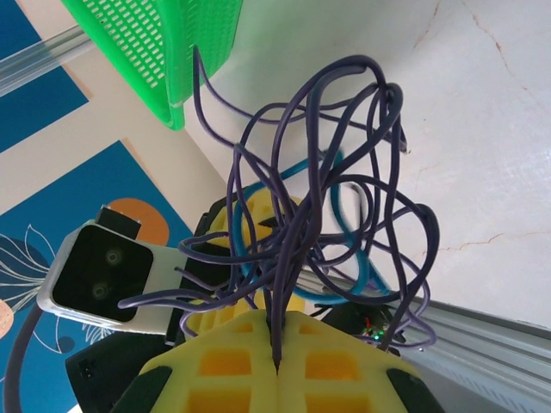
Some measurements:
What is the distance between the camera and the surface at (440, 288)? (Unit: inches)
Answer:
Roughly 12.8 in
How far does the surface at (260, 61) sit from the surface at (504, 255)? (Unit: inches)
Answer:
Roughly 10.3 in
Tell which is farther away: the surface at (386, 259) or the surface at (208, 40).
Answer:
The surface at (386, 259)
